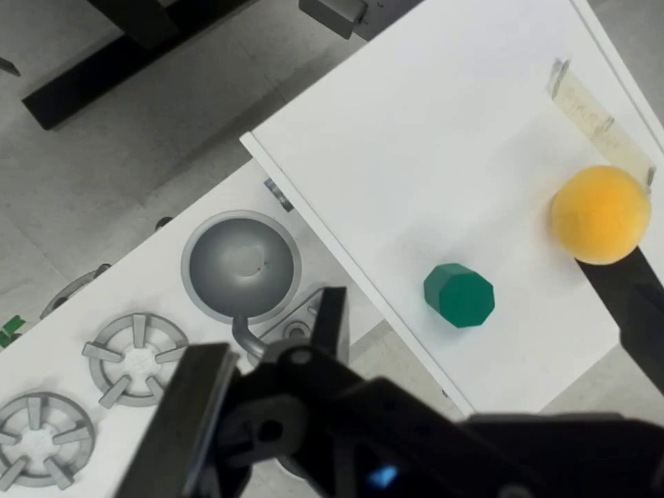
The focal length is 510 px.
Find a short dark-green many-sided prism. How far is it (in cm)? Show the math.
Pixel: (459, 297)
Edge pixels: (431, 272), (487, 317)
Span in pixels = sqrt((487 - 431)**2 + (317 - 272)**2) = 72 px
Physical span ~ 5.1 cm
Distance = focal length * physical span / span in pixels = 510 * 5.1 / 72 = 36.1 cm
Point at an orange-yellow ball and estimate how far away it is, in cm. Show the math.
Pixel: (601, 214)
Edge pixels: (566, 251), (635, 179)
Span in pixels = sqrt((635 - 566)**2 + (251 - 179)**2) = 100 px
Physical span ~ 6.5 cm
Distance = focal length * physical span / span in pixels = 510 * 6.5 / 100 = 33.1 cm
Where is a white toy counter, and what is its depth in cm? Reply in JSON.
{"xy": [162, 290], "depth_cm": 69.3}
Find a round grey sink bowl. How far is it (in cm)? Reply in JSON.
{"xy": [217, 272], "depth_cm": 71.7}
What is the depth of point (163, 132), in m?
1.067
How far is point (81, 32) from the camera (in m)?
1.019
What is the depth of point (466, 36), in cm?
35.2
